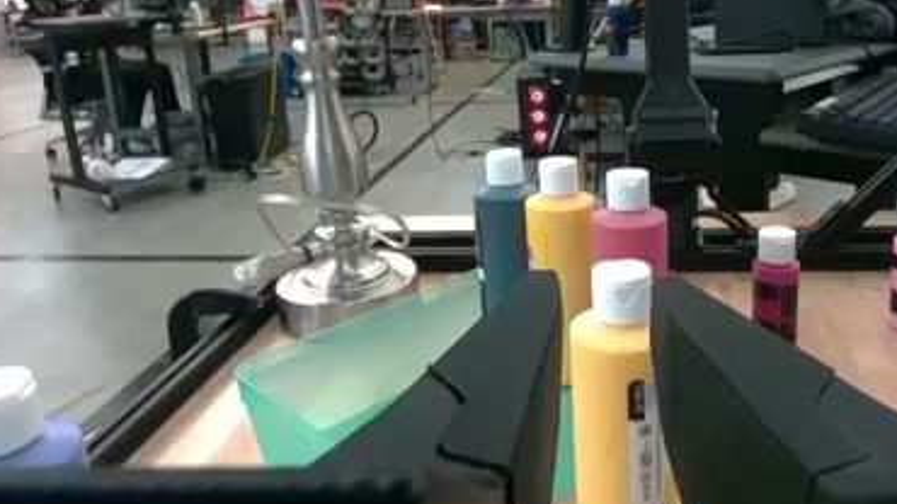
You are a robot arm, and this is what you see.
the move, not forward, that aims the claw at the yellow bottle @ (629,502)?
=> Right 3.2 cm and down 21.3 cm.
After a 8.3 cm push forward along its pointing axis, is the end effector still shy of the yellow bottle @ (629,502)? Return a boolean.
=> True
